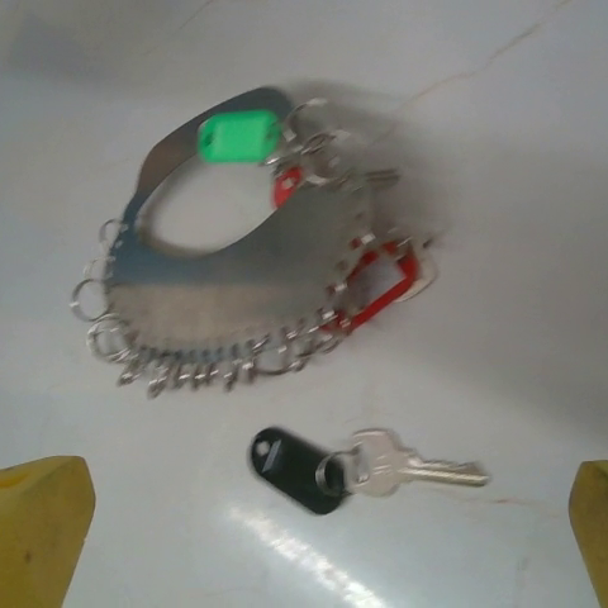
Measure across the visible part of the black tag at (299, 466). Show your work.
Actual size ≈ 2.3 cm
Opposite edges: (283, 491), (313, 446)
Size in the image = √((313 - 283)² + (491 - 446)²) = 54 px
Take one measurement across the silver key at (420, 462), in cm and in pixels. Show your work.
Actual size ≈ 4.8 cm
Opposite edges: (351, 462), (476, 462)
Size in the image = 476 - 351 = 125 px
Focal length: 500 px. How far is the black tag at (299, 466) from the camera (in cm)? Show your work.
Depth = focal length × actual size / size in the image = 500 × 2.3 / 54 = 21.3 cm
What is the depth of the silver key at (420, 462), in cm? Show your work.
Depth = focal length × actual size / size in the image = 500 × 4.8 / 125 = 19.2 cm
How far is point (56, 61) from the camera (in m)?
0.357
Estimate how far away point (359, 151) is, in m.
0.224
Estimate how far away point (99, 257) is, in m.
0.291
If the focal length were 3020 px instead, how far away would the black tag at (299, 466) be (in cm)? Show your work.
Depth = focal length × actual size / size in the image = 3020 × 2.3 / 54 = 128.6 cm
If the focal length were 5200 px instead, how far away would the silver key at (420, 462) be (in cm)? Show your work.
Depth = focal length × actual size / size in the image = 5200 × 4.8 / 125 = 199.7 cm
